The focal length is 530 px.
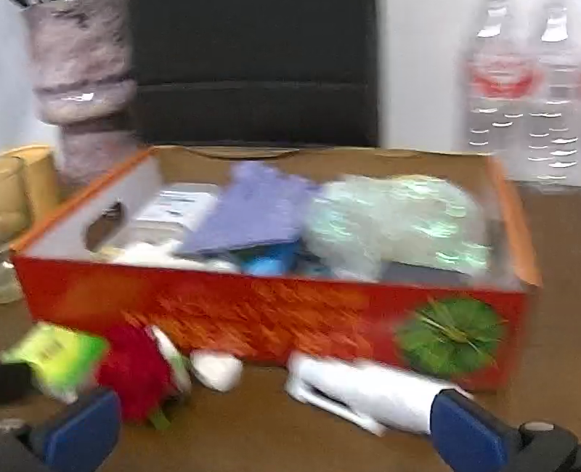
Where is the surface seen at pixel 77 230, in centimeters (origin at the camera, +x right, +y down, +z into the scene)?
(-16.4, -0.6, 39.6)

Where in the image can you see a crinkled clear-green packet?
(392, 217)

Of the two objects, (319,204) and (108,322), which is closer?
(108,322)

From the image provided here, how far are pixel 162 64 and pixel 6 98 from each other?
371 mm

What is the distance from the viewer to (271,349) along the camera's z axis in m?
0.302

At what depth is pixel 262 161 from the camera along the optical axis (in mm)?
472

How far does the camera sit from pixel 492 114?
0.526 metres

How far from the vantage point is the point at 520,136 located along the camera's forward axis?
533mm

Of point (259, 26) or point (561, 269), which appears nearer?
point (561, 269)

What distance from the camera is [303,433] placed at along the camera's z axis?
271 mm

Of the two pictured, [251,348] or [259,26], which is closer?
[251,348]

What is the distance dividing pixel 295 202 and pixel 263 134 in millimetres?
133

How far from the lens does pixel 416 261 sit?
327 mm

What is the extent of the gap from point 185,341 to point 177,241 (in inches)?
4.17

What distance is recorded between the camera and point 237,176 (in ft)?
1.544

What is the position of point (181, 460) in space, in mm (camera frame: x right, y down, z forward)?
(-56, 115, 258)

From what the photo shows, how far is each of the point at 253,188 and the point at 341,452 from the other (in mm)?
252

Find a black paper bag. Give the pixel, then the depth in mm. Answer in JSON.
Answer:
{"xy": [254, 21], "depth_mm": 476}

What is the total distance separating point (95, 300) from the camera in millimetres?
321
